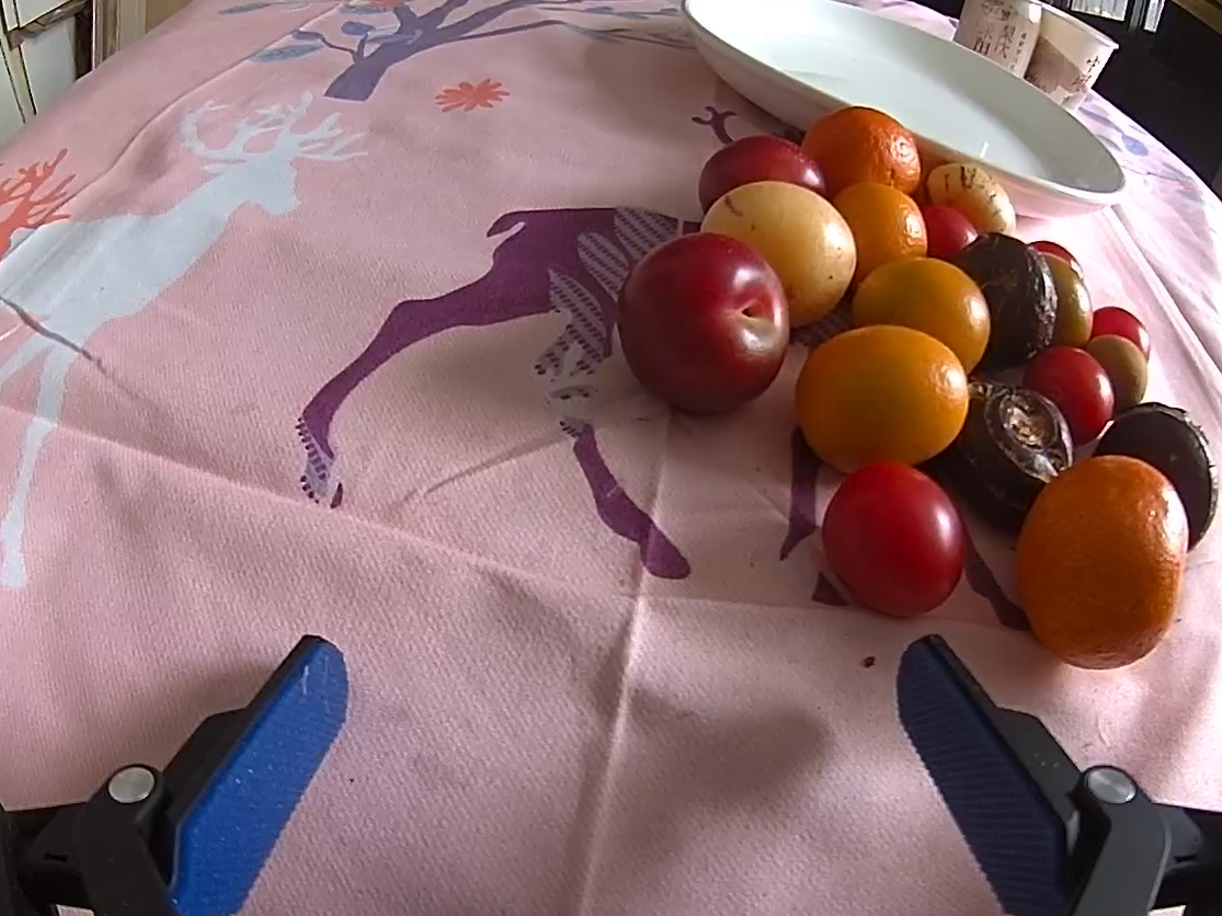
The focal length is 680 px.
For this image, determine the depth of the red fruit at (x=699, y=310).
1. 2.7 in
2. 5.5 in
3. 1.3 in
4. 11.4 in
2.

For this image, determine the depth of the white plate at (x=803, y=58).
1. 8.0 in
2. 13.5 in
2.

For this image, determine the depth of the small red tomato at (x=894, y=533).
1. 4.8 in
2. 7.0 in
1.

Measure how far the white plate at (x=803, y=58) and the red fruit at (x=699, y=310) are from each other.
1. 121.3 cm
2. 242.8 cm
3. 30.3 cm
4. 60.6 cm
3.

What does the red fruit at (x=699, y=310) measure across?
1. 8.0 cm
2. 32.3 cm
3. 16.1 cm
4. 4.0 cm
4.

